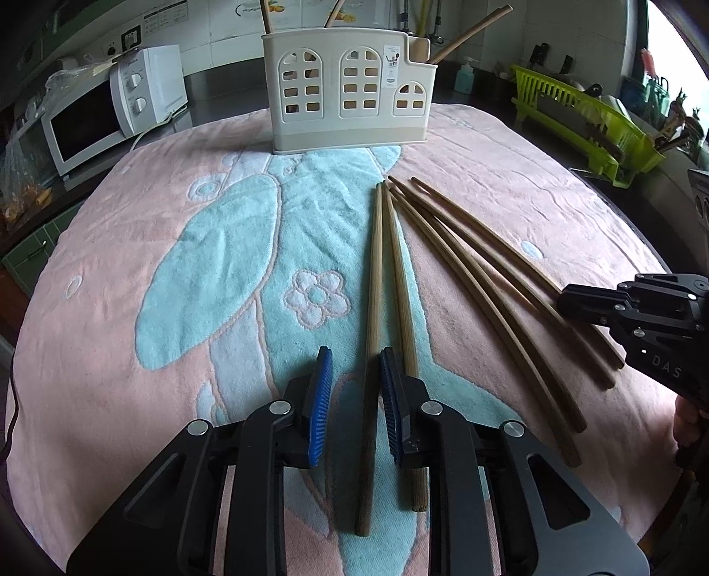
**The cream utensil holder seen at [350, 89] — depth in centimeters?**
23.7

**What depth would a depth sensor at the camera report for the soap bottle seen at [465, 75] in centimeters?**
75.2

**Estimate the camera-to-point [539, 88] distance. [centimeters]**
48.5

